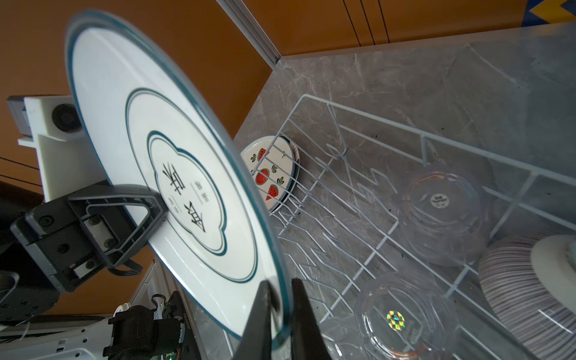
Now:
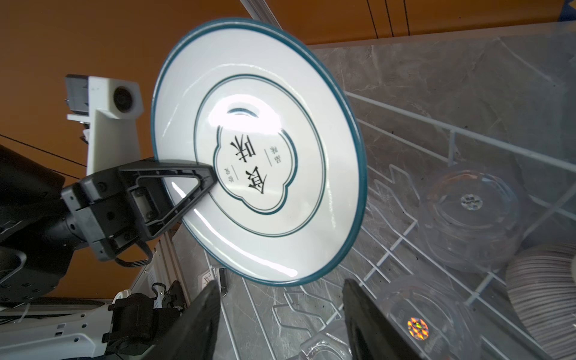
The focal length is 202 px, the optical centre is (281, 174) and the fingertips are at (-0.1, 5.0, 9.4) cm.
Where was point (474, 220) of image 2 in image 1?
[443, 217]
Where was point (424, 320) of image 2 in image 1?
[403, 312]
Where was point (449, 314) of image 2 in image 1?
[422, 305]
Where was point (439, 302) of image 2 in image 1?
[414, 295]
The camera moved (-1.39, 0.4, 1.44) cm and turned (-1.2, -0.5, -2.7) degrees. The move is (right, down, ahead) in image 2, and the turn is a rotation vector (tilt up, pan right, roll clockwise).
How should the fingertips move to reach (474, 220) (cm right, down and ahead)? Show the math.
In image 1: (443, 217)
Lens distortion: small
With the camera's turn undone = (443, 217) rotated by (1.2, 0.5, 2.7) degrees = (443, 221)
Parallax in x = 443 - 474 = -31 px
Pixels from centre = 443 - 281 = 162 px
Depth = (focal length · move right - pixels from centre · move ahead) / parallax = (202 · (-1.39) - 162 · 1.44) / (-31) = (-280.78 - 233.28) / (-31) = -514.06 / (-31) = 16.6 cm
Right of the camera ≈ 15.9 cm
Down from the camera ≈ 3.6 cm
Offset = (right, down, depth) - fingertips = (15.9, 3.6, 16.6) - (-0.1, 5.0, 9.4) = (16.0, -1.4, 7.2) cm
Between the fingers? no
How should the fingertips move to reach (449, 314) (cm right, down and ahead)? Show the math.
In image 1: (422, 305)
Lens distortion: small
With the camera's turn undone = (422, 305) rotated by (1.2, 0.5, 2.7) degrees = (416, 306)
Parallax in x = 416 - 449 = -33 px
Pixels from centre = 416 - 281 = 135 px
Depth = (focal length · move right - pixels from centre · move ahead) / parallax = (202 · (-1.39) - 135 · 1.44) / (-33) = (-280.78 - 194.4) / (-33) = -475.18 / (-33) = 14.4 cm
Right of the camera ≈ 12.0 cm
Down from the camera ≈ 9.3 cm
Offset = (right, down, depth) - fingertips = (12.0, 9.3, 14.4) - (-0.1, 5.0, 9.4) = (12.1, 4.3, 5.0) cm
Between the fingers? no
